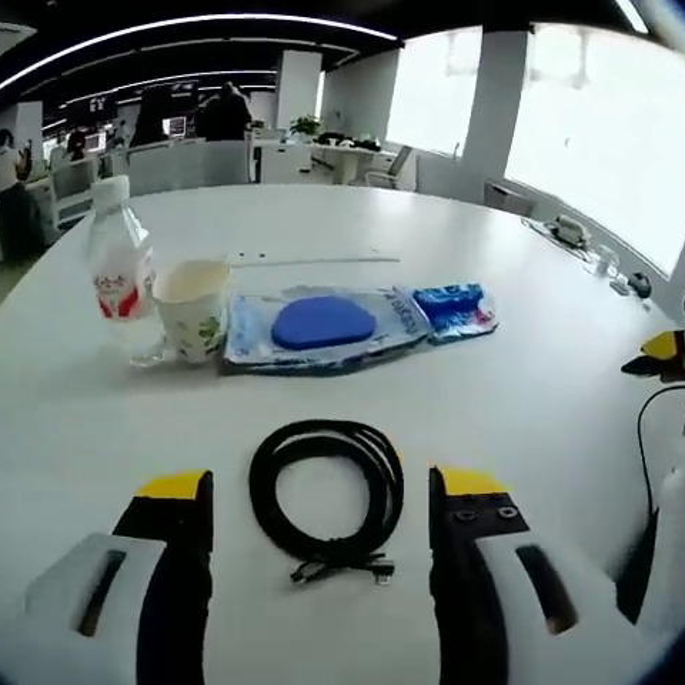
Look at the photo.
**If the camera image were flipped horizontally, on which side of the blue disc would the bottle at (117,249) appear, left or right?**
right

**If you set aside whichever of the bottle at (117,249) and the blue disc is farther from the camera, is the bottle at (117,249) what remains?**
yes

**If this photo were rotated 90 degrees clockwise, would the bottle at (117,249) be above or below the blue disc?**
above

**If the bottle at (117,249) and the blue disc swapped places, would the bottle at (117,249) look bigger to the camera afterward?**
no

